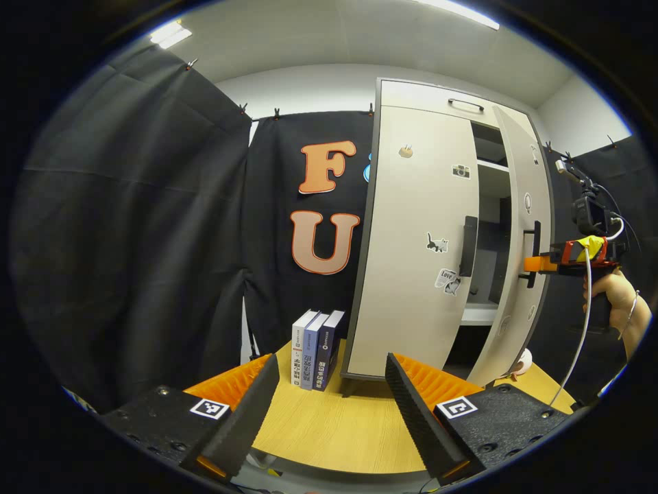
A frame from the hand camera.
[request] What's the camera's distance to the drawer handle @ (466,104)? If something is missing from the image, reply "unknown".
[reply] 43.5 cm.
[request] Does this frame include the beige shoe cabinet? Reply YES or NO.
[reply] YES.
